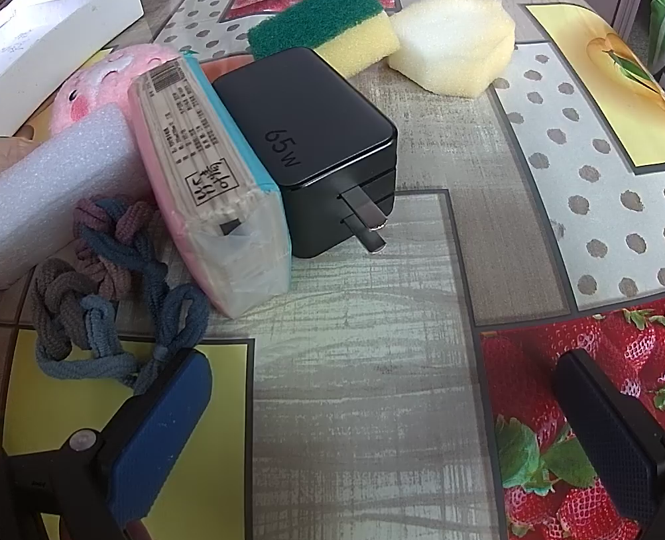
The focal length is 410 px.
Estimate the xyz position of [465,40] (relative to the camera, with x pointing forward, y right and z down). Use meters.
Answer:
(0.162, 0.060, -0.107)

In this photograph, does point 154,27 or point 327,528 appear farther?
point 154,27

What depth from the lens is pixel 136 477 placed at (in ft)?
0.23

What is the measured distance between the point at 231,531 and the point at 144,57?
173 mm

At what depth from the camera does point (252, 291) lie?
0.12 m

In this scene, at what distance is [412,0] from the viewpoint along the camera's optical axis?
231 millimetres

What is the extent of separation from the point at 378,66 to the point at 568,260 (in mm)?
134

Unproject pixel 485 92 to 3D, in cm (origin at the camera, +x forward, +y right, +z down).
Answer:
(17.3, 7.2, -8.5)

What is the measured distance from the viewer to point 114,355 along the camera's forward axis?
10.5 cm

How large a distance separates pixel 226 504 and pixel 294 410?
35mm

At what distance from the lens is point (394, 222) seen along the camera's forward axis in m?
0.14

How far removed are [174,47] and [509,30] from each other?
0.20 meters

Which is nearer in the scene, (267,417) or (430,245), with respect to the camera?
(267,417)

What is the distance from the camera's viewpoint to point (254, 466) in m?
0.10

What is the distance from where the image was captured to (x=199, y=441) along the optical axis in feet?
0.35

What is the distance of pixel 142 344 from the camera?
0.12 metres

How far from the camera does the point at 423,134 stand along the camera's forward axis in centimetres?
16.1

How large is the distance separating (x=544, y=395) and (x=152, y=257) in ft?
0.41

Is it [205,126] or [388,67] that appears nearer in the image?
[205,126]

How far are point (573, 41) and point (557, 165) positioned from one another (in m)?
0.11

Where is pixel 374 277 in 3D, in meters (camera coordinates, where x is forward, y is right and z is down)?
(0.131, 0.013, 0.002)

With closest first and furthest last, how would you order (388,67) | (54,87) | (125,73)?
(125,73)
(388,67)
(54,87)

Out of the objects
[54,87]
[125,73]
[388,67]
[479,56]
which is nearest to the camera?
[125,73]
